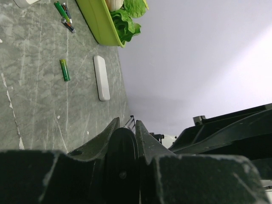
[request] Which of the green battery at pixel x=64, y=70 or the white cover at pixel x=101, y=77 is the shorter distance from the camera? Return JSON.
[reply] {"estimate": "green battery"}
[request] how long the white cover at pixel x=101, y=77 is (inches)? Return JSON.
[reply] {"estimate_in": 5.3}
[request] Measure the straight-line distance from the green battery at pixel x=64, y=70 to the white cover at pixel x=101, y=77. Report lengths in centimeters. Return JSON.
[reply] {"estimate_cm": 15.9}
